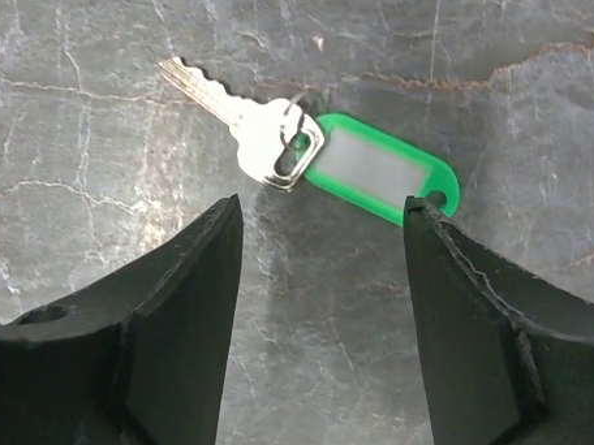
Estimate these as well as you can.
- Which way, right or left in the camera's view, would the green tag near (370, 169) move if kicked on the side turned toward the silver key near (263, 124)?
- Right
- Would a person facing the camera see the green tag near (370, 169) to the right of the silver key near (263, 124)?
- No
